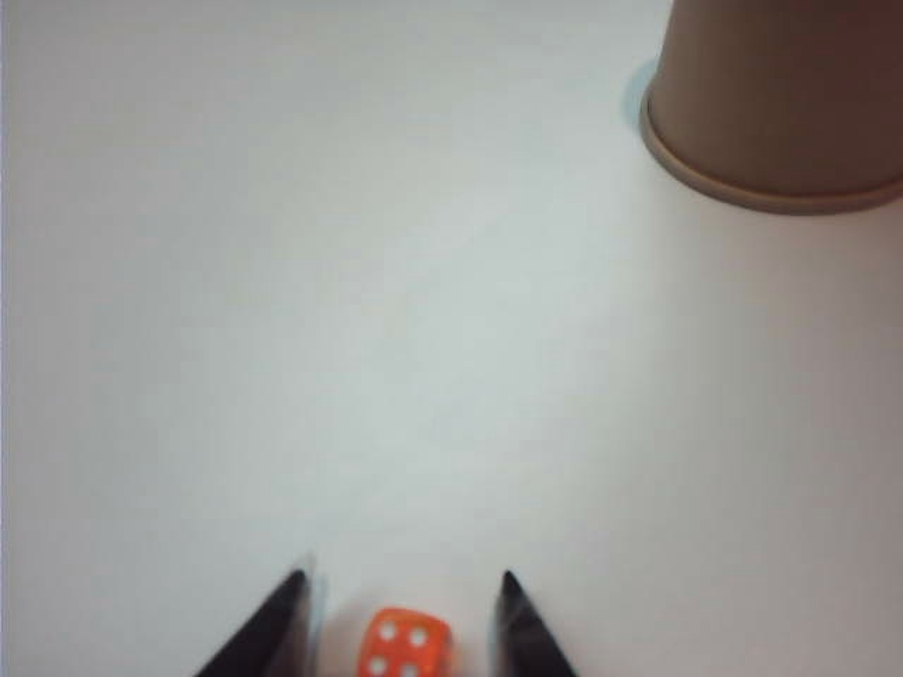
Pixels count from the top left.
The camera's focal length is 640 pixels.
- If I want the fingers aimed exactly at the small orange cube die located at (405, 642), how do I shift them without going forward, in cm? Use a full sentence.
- To face the small orange cube die located at (405, 642) head-on, the hand should translate 0.1 cm right and 0.3 cm down.
